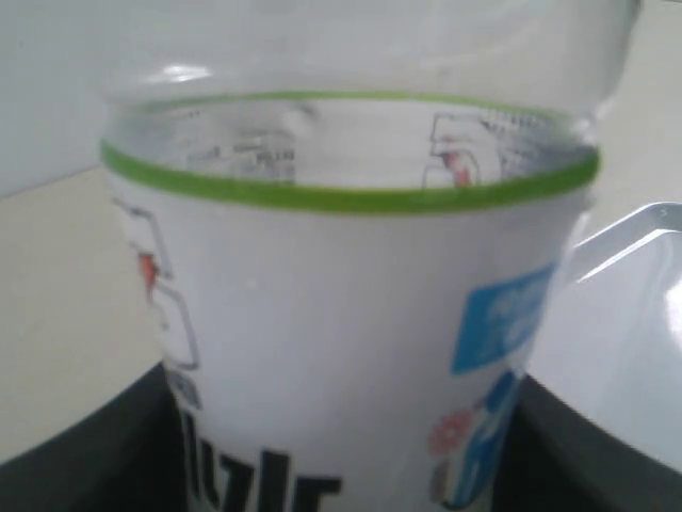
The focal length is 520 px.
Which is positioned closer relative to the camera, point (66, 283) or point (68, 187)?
point (66, 283)

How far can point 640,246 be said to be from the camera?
0.312 metres

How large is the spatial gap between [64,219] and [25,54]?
11.1 centimetres

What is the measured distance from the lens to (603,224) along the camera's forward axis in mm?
328

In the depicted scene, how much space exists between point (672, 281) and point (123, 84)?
0.381 m

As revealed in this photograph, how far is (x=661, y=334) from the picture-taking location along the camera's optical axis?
0.255 m

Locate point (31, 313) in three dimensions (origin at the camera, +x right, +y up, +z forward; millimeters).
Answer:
(-164, -43, 283)

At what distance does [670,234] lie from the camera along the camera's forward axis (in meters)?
0.320

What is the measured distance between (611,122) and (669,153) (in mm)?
64

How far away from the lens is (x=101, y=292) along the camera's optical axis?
29.5cm

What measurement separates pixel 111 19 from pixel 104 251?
0.549 feet

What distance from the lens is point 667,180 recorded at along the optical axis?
37.1cm

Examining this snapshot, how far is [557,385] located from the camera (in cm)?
23.4

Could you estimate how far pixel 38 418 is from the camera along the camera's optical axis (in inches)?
8.91

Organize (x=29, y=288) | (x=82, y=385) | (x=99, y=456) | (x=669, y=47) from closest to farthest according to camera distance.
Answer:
(x=99, y=456) → (x=82, y=385) → (x=29, y=288) → (x=669, y=47)

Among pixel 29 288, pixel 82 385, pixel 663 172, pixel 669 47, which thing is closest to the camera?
pixel 82 385

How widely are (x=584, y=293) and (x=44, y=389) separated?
269 mm

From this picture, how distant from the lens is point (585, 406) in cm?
22.4

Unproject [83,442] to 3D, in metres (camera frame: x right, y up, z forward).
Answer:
(-0.034, -0.028, 0.071)

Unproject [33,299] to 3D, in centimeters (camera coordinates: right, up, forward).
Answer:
(-16.8, -3.7, 29.2)

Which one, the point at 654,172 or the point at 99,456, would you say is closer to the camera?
the point at 99,456

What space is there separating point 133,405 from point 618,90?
0.549 meters
